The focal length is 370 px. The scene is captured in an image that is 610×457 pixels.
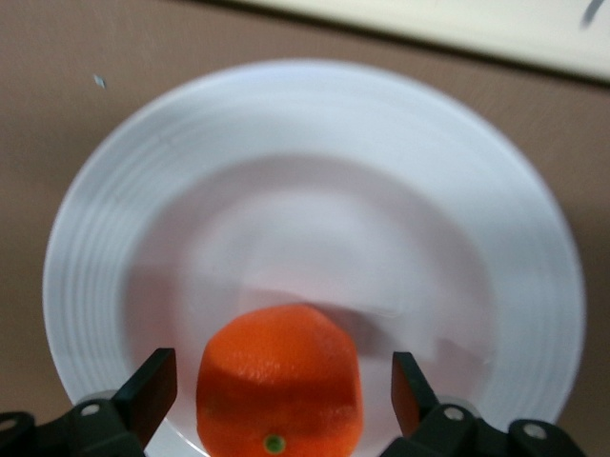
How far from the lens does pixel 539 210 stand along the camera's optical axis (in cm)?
13.8

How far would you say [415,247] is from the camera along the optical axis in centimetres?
16.0

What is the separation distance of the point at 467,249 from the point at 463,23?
8.9 centimetres

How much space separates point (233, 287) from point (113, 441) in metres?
0.095

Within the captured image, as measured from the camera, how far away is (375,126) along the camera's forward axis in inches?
5.50

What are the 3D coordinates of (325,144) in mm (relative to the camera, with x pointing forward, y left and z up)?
(147, -7, 35)

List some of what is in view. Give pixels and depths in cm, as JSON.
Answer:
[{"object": "orange", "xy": [278, 382], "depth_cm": 13.4}]

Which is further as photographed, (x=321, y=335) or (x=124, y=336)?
(x=124, y=336)

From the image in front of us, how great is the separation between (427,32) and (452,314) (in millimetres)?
118

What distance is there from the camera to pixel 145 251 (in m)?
0.169

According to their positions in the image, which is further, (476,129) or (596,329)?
(596,329)

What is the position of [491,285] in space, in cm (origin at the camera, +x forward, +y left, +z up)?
(15.5, -7.7, -2.2)

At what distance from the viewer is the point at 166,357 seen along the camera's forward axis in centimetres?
14.0

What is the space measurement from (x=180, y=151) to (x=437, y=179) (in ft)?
0.350

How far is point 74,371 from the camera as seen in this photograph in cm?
17.5

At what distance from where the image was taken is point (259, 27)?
0.484 feet

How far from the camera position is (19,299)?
193 mm
